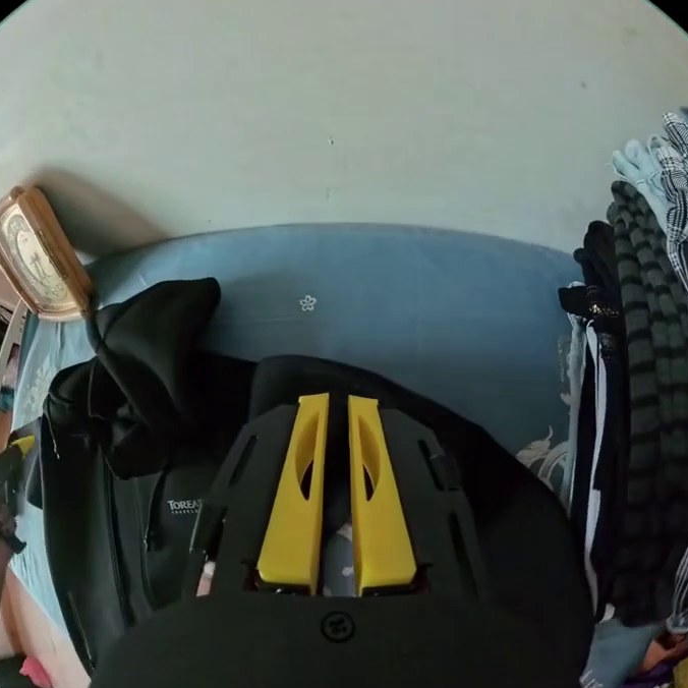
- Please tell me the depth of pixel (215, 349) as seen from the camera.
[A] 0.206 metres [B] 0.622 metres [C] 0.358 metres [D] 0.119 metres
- [C] 0.358 metres
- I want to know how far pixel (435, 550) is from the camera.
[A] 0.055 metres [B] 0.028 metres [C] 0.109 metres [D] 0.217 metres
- [A] 0.055 metres
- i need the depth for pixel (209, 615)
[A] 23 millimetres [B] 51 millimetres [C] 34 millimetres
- [C] 34 millimetres
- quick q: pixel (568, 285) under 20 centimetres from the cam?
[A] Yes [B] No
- [B] No
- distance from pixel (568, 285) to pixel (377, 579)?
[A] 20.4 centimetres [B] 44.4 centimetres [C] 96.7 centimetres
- [B] 44.4 centimetres
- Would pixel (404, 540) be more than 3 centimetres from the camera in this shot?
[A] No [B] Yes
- [B] Yes
